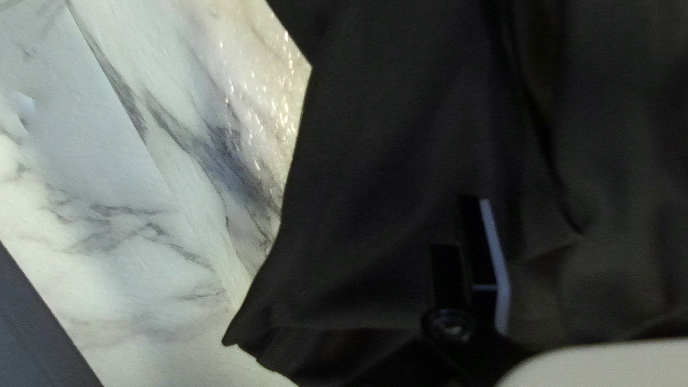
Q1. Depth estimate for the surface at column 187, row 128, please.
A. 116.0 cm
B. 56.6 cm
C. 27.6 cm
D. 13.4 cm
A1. C

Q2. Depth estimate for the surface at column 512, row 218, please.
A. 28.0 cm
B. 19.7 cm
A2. B

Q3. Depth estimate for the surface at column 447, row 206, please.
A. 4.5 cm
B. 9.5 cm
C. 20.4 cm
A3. C

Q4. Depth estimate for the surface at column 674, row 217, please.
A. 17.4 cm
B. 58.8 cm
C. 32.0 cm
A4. A

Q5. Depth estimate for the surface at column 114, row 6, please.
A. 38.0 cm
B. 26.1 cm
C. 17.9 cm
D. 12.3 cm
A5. B

